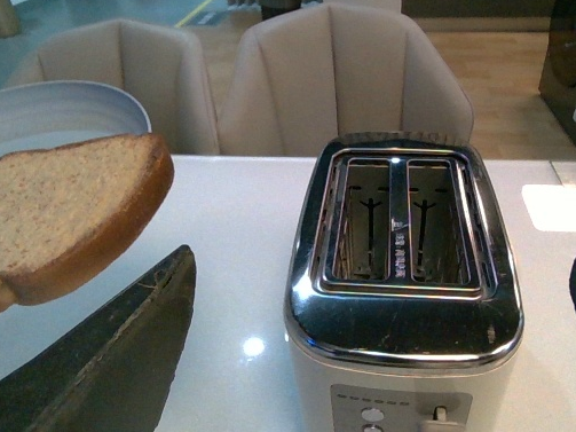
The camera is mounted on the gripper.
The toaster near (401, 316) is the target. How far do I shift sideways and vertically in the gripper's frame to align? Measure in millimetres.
right: 26 mm and down: 146 mm
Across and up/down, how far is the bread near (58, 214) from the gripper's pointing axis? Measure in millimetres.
left: 142 mm and down: 57 mm
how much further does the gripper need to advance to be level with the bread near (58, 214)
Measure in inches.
3.7 in
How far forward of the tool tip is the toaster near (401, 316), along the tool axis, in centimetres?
11.3 cm
